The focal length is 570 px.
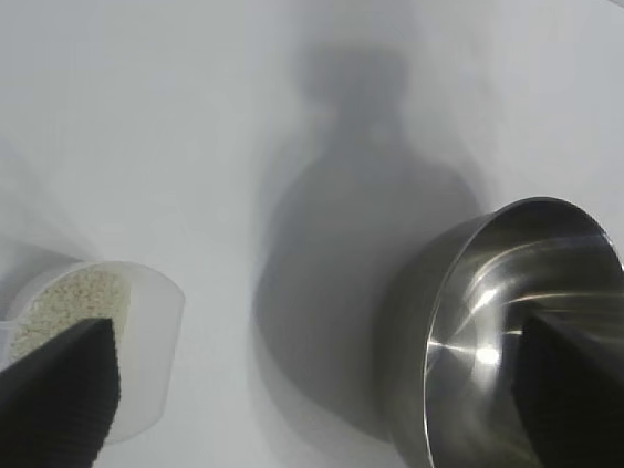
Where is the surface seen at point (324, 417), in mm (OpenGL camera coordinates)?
(8, -117, -368)

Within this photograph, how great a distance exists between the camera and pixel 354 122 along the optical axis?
0.398 m

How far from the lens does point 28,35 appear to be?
0.949ft

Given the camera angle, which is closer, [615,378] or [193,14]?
[615,378]

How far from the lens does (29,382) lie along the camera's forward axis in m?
0.093

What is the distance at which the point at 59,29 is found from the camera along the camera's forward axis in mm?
297

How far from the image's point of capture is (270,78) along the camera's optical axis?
0.364 m

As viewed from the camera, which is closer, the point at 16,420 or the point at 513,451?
the point at 16,420

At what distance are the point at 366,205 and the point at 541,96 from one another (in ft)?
0.742

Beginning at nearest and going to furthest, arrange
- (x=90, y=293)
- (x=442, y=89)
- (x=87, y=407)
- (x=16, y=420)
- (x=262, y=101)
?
(x=16, y=420), (x=87, y=407), (x=90, y=293), (x=262, y=101), (x=442, y=89)

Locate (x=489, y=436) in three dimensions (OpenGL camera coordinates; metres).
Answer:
(0.116, -0.132, -0.376)

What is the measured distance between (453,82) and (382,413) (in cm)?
26.0

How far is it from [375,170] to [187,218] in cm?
14.3

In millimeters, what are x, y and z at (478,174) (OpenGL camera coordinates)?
(134, 48, -457)

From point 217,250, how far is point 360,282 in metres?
0.103

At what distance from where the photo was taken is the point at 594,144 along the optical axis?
54.2 centimetres

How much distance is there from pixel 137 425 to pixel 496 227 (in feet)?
0.808

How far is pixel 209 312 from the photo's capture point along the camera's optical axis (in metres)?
0.333

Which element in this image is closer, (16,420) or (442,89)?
(16,420)

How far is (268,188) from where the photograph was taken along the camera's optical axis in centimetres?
35.9

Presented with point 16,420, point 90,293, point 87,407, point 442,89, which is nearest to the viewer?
point 16,420

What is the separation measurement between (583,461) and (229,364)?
259 millimetres

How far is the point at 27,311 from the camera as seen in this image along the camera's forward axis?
0.265m
